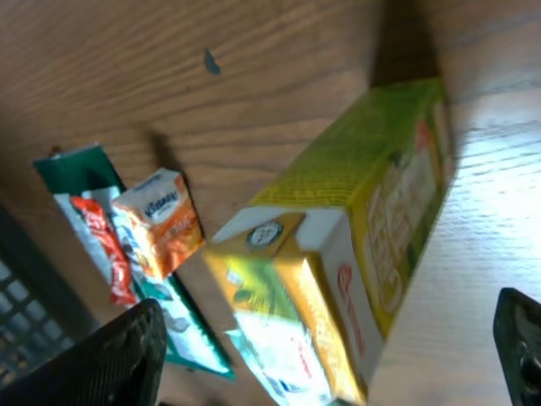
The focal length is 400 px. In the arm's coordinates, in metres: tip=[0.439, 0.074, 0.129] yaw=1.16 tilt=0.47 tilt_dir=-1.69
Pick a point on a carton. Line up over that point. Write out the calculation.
Carton: pixel (315, 252)
Where the gripper would land: (353, 273)
Gap right in the image ≈ -0.007 m
Gap up in the image ≈ 0.012 m
Image right, in the arm's axes = (cos(yaw), sin(yaw)) = (cos(1.16), sin(1.16)) = (0.399, 0.917)
Image up, in the arm's axes = (-sin(yaw), cos(yaw)) = (-0.917, 0.399)
Move = gap right · image right + gap up · image up = -0.007 · (0.399, 0.917) + 0.012 · (-0.917, 0.399) = (-0.014, -0.002) m
New position = tip + move = (0.439, 0.074) + (-0.014, -0.002) = (0.425, 0.072) m
Distance to move = √((-0.014)² + (-0.002)²) = 0.014 m
Lined up to begin with (within 0.02 m)? 0.014 < 0.02, so yes
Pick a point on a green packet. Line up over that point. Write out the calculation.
Green packet: pixel (78, 174)
Where the gripper would land: (353, 273)
Gap right in the image ≈ -0.334 m
Gap up in the image ≈ -0.123 m (measured in the arm's xy plane; from this camera angle, the point appears above the landing spot)
Image right, in the arm's axes = (cos(yaw), sin(yaw)) = (cos(1.16), sin(1.16)) = (0.399, 0.917)
Image up, in the arm's axes = (-sin(yaw), cos(yaw)) = (-0.917, 0.399)
Move = gap right · image right + gap up · image up = -0.334 · (0.399, 0.917) + (-0.123) · (-0.917, 0.399) = (-0.020, -0.355) m
New position = tip + move = (0.439, 0.074) + (-0.020, -0.355) = (0.419, -0.281) m
Distance to move = √((-0.020)² + (-0.355)²) = 0.356 m
Lined up to begin with (within 0.02 m)? 0.356 ≥ 0.02, so no
